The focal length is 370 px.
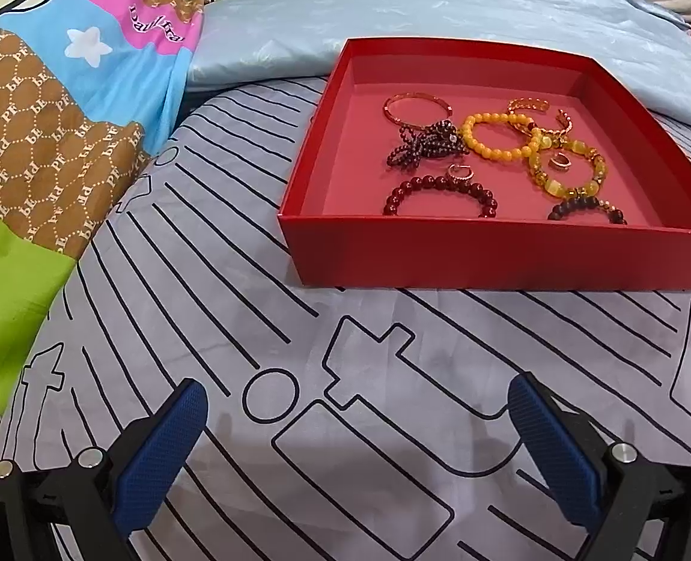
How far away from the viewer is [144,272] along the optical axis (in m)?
0.21

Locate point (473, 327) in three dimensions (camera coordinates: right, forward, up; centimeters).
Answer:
(5.8, 16.2, -2.2)

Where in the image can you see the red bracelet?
[440,191]

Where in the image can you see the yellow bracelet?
[499, 136]

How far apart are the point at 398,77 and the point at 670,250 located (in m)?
0.27

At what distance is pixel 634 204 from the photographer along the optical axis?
0.636 ft

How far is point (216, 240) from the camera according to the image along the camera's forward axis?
0.21 meters

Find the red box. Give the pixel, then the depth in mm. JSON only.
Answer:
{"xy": [505, 257], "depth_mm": 150}

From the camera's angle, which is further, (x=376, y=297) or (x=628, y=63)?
(x=628, y=63)

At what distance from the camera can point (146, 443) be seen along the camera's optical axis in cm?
7.0

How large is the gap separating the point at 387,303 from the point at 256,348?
0.216ft

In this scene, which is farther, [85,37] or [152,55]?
[152,55]

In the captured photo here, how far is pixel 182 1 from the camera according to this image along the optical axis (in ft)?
1.46

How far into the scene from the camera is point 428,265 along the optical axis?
16.0cm

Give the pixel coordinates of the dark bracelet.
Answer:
[584, 203]

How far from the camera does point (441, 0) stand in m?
0.41

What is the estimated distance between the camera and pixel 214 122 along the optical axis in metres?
0.31

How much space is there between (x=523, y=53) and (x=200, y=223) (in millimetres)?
310

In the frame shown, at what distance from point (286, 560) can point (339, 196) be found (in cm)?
19.6

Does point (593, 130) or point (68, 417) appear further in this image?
point (593, 130)

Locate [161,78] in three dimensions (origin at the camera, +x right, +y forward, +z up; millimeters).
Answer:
(-202, 322, 217)
